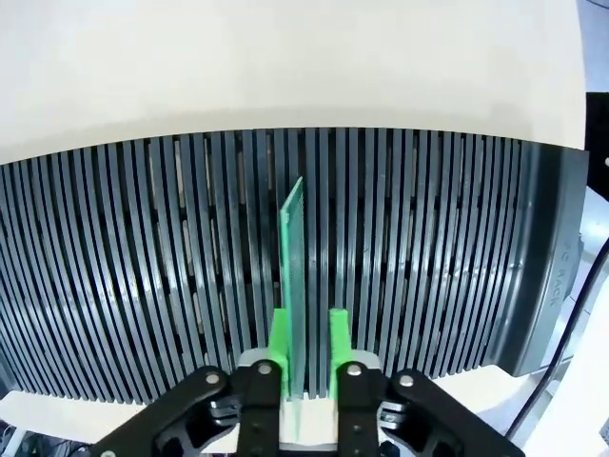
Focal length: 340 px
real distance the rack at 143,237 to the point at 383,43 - 17.8 cm
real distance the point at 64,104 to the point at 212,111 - 9.7 cm
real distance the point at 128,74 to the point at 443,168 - 19.0 cm
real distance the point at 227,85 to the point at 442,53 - 13.4 cm
